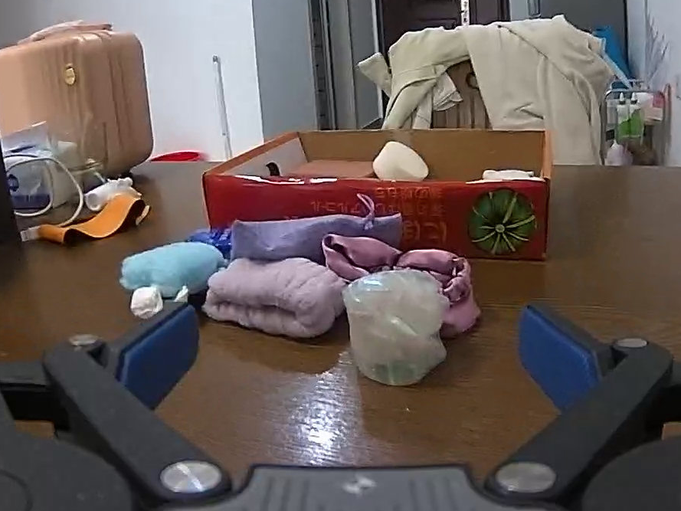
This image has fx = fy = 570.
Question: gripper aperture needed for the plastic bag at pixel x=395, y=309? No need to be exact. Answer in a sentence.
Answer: Edge to edge, the plastic bag at pixel x=395, y=309 spans 5 centimeters.

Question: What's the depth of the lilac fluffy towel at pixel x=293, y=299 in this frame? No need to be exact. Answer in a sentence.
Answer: The depth at the lilac fluffy towel at pixel x=293, y=299 is 36 centimeters.

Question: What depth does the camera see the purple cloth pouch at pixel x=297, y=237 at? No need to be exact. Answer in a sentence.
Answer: Along the camera's viewing axis, the purple cloth pouch at pixel x=297, y=237 is 41 centimeters out.

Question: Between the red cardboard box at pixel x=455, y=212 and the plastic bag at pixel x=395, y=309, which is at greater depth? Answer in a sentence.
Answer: Of the red cardboard box at pixel x=455, y=212 and the plastic bag at pixel x=395, y=309, the one farther from the camera is the red cardboard box.

